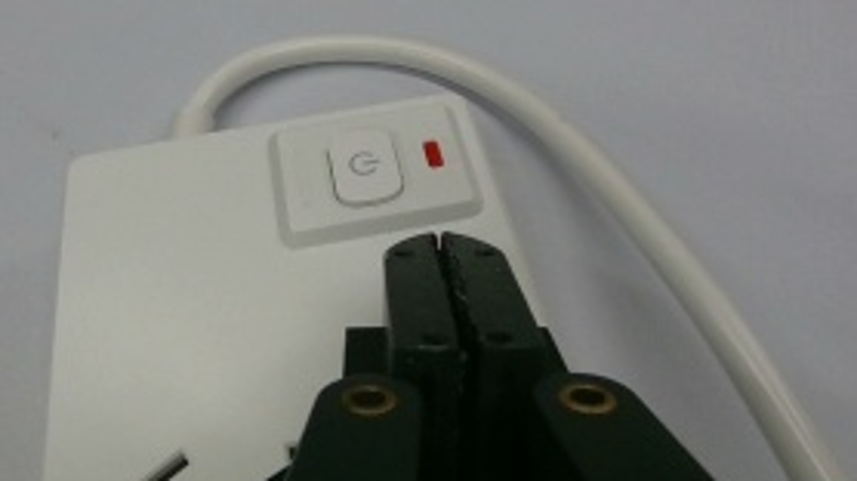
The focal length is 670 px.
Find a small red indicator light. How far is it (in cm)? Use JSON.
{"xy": [433, 155], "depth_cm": 13.1}
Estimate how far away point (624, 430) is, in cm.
6.4
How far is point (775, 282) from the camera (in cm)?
14.3
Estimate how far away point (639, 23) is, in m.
0.188
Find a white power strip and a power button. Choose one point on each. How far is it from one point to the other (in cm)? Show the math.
White power strip: pixel (235, 226), depth ~ 12.6 cm
Power button: pixel (362, 152), depth ~ 13.1 cm
Offset across the image ~ 2.8 cm
Depth offset = 13.1 - 12.6 = 0.5 cm
Distance = sqrt(offset across the image**2 + depth offset**2) = sqrt(2.8**2 + 0.5**2) = 2.8 cm
